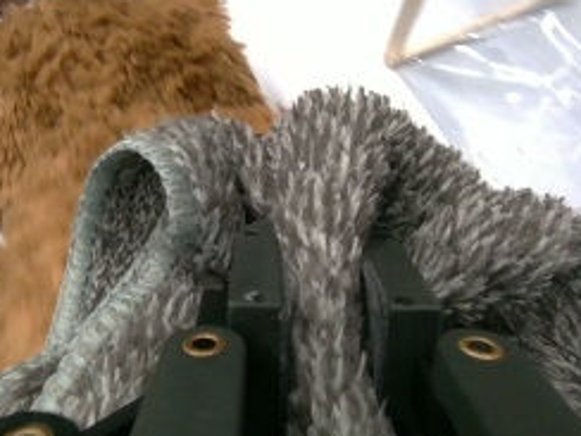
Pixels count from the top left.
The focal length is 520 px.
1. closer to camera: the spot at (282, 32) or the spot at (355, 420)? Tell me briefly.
Pretty sure it's the spot at (355, 420).
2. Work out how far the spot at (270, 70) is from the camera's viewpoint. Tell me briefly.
It's roughly 13.8 inches from the lens.
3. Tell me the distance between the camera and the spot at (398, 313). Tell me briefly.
2.9 inches from the camera.
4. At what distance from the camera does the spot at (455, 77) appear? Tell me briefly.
About 12.5 inches.
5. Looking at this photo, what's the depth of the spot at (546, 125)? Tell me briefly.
It's 11.2 inches away.
